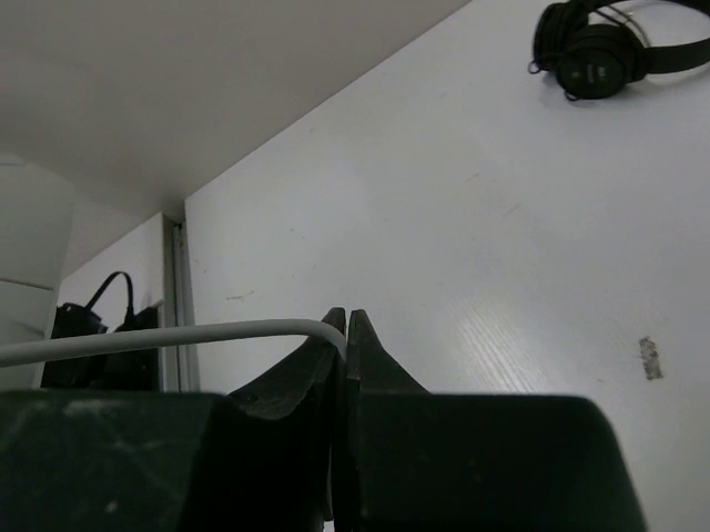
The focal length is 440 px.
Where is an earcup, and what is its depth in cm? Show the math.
Position in the image: (560, 21)
Opposite edges: (539, 20), (566, 40)
Size in pixels = sqrt((566 - 539)^2 + (40 - 20)^2) = 34 px
Real size ≈ 3.5 cm
Depth = focal length * real size / size in pixels = 440 * 3.5 / 34 = 45.3 cm
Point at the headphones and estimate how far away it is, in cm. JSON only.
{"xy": [592, 58], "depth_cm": 40.7}
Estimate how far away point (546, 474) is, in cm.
3.0
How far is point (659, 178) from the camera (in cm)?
36.9
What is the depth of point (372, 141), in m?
0.570
